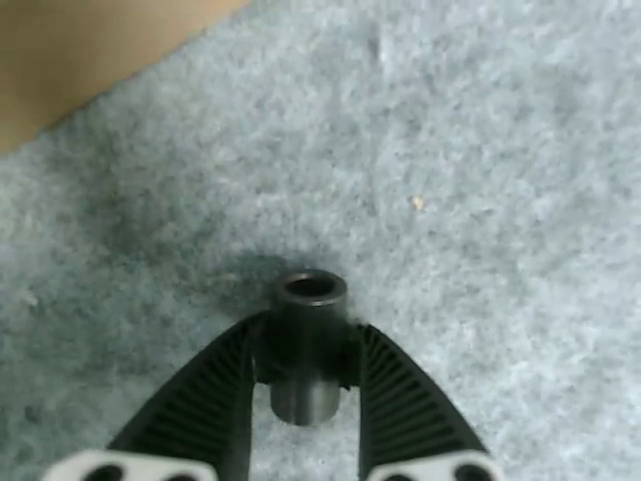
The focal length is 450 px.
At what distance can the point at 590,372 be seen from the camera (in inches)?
4.69

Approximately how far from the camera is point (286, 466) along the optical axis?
129 millimetres

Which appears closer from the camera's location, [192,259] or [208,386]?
[208,386]

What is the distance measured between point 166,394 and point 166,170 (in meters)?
0.064

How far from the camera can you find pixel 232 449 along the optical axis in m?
0.081

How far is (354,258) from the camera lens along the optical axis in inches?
4.84

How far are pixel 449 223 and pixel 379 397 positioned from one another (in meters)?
0.050

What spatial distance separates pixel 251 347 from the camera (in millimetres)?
109

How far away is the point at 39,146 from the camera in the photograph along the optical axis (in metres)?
0.130

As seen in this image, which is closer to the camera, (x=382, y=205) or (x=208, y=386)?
(x=208, y=386)

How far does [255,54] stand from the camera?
0.401ft

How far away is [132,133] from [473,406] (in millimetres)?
120

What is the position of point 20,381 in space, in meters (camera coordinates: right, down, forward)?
(-0.093, 0.042, 0.135)

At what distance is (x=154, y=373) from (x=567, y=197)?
0.403 ft

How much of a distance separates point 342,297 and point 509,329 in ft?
0.159

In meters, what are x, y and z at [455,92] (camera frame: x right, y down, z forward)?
(0.032, -0.038, 0.118)

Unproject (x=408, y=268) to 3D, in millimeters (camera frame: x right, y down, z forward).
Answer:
(20, 7, 122)

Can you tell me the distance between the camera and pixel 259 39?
0.122m

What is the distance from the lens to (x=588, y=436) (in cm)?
12.1

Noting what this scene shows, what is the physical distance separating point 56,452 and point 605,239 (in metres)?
0.167

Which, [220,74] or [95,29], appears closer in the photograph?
[95,29]
